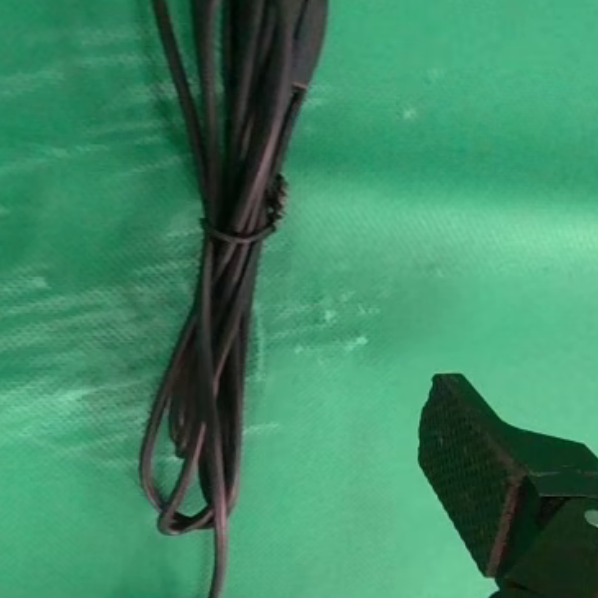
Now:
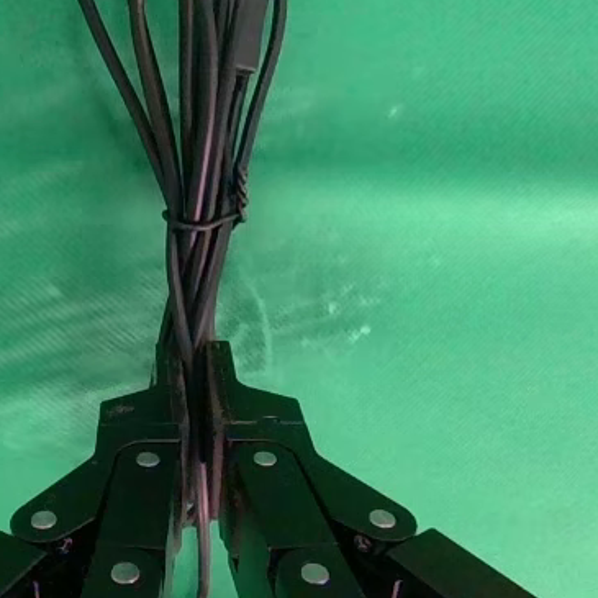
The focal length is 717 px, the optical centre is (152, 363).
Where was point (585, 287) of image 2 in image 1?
[588, 308]
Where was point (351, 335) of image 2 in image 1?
[346, 344]
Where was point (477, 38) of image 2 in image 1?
[501, 42]
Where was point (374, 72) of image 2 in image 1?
[391, 71]
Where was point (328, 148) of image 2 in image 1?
[338, 147]
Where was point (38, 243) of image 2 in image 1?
[26, 229]
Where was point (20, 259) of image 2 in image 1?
[6, 246]
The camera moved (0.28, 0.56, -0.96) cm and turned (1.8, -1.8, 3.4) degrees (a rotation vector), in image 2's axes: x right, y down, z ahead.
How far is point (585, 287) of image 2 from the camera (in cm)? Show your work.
In image 1: (588, 308)
Lens distortion: small
With the camera's turn undone = (588, 308) rotated by (-1.8, 1.8, -3.4) degrees = (615, 303)
Shift in x = 615 - 585 = 30 px
Pixels from centre = 615 - 152 = 463 px
Depth = (focal length × move right - pixels from centre × move ahead) / shift = (717 × 0.28 - 463 × (-0.96)) / 30 = (200.76 - (-444.48)) / 30 = 645.24 / 30 = 21.5 cm
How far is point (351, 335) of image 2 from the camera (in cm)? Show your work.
In image 1: (346, 344)
Lens distortion: small
With the camera's turn undone = (346, 344) rotated by (-1.8, 1.8, -3.4) degrees = (369, 354)
Shift in y = 354 - 335 = 19 px
Pixels from centre = 354 - 363 = -9 px
Depth = (focal length × move down - pixels from centre × move ahead) / shift = (717 × 0.56 - (-9) × (-0.96)) / 19 = (401.52 - 8.64) / 19 = 392.88 / 19 = 20.7 cm
